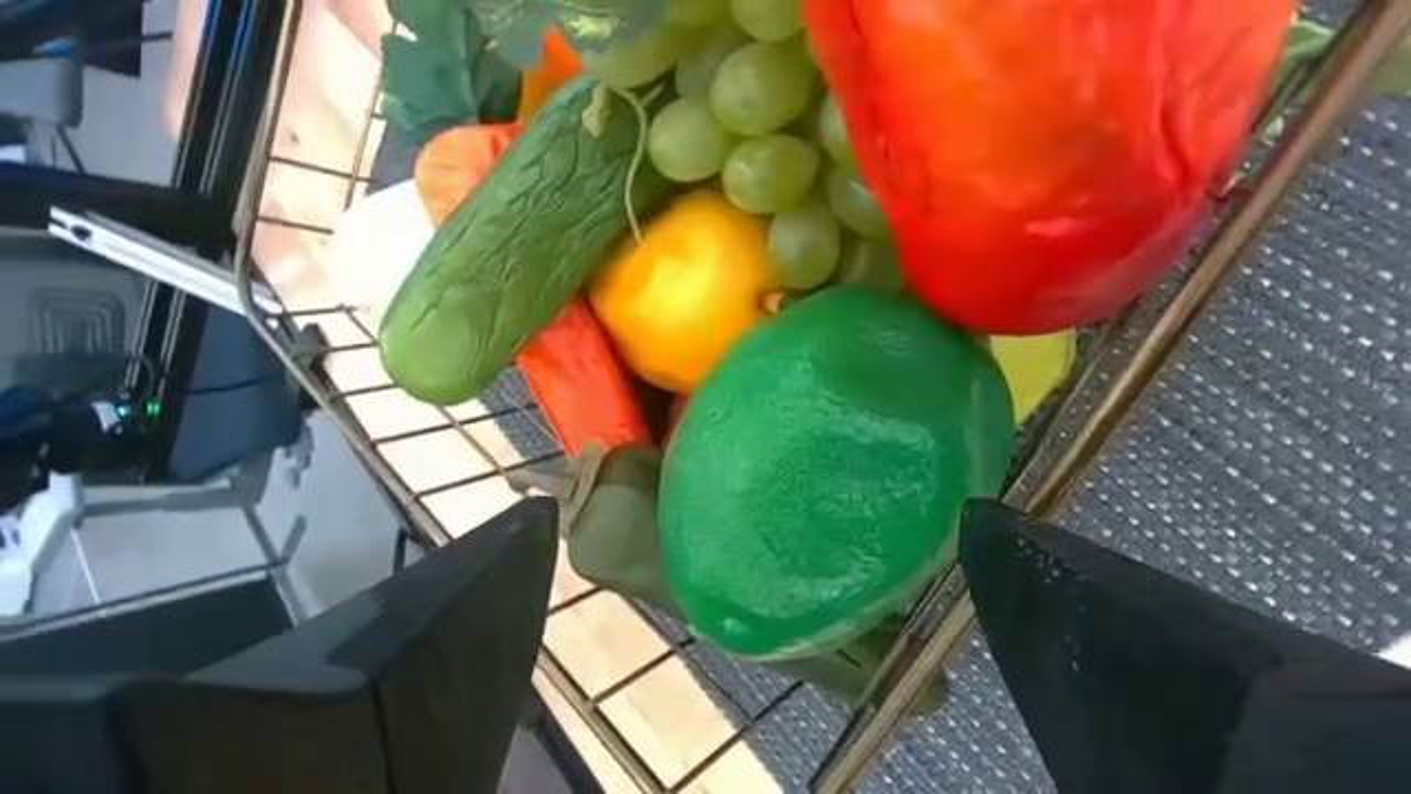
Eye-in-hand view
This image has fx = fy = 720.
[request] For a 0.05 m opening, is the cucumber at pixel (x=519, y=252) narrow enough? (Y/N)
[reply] Y.
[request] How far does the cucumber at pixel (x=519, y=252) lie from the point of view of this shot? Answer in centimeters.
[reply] 16.7 cm.
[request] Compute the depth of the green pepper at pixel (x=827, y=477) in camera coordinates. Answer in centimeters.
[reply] 12.6 cm.
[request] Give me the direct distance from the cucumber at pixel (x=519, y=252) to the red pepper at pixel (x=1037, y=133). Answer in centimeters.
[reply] 11.4 cm.
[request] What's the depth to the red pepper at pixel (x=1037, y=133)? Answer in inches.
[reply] 3.6 in.
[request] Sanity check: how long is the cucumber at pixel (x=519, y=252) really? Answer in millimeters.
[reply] 84 mm.
